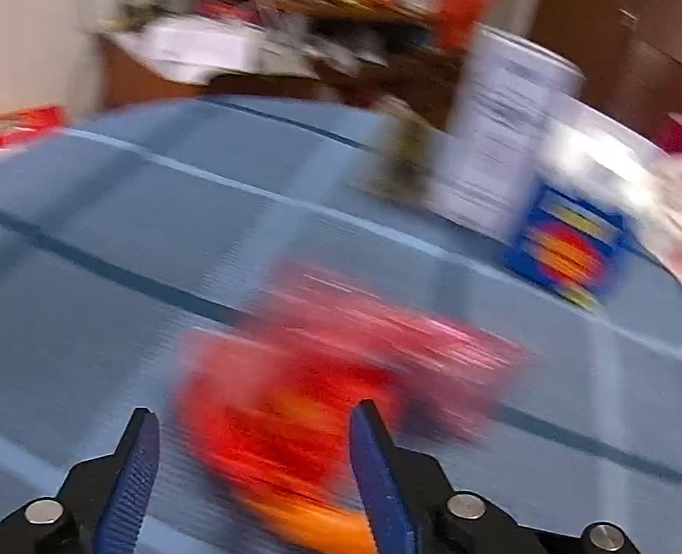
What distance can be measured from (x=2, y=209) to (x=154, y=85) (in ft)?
3.50

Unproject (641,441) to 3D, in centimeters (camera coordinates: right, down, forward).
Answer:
(16.8, 8.5, 22.4)

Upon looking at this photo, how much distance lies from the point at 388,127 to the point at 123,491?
1.183 ft

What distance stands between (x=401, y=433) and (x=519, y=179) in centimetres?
19.2

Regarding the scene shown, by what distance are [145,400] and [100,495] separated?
0.11 meters

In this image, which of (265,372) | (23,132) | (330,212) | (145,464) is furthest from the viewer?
(23,132)

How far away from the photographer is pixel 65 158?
0.28 metres

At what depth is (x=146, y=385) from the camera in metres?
0.18

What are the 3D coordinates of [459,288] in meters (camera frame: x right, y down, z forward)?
(0.069, 0.006, 0.284)

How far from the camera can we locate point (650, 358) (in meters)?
0.28

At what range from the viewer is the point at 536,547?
0.07m

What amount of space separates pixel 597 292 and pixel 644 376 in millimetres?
64

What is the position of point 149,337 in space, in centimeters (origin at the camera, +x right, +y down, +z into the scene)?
(-8.2, 2.6, 20.2)

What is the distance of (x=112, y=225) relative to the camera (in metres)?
0.25

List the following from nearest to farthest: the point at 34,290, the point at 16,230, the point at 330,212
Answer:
the point at 34,290 < the point at 16,230 < the point at 330,212

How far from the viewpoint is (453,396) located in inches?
7.35

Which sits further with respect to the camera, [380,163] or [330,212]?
[380,163]

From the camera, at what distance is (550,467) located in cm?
20.2

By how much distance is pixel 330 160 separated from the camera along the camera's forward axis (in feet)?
1.18

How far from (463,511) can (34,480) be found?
14.3 cm

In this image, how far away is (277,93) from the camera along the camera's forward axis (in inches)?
50.81

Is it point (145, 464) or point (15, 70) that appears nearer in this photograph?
point (145, 464)

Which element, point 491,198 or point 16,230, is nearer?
point 16,230
